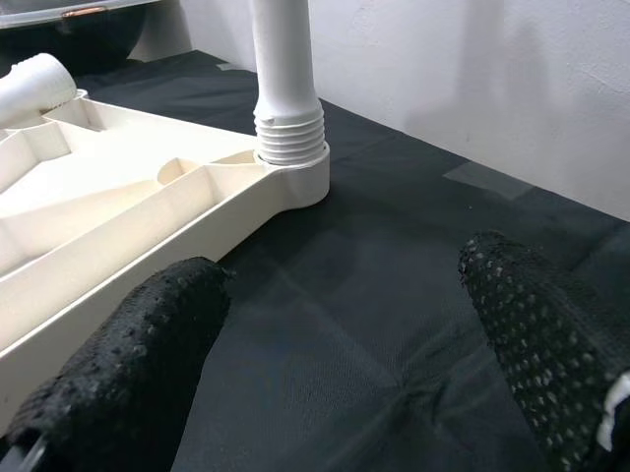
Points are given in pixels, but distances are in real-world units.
Input: Work out how far the point at <385, 71> is from the point at <423, 275>. A rough figure will do. Reply in plain English.
Output: From the point at <385, 71> to the point at <423, 275> it is 25cm.
Input: Is distance camera to the point at <76, 400> smaller than 2.5cm? Yes or no?
Output: No
Input: The point at <308, 244> closer than the point at <385, 71>? Yes or no?
Output: Yes
Input: What's the depth of the point at <333, 202> in this frame? A rough figure will do. Reply in plain English.
Output: Looking through the camera, the point at <333, 202> is about 29cm away.
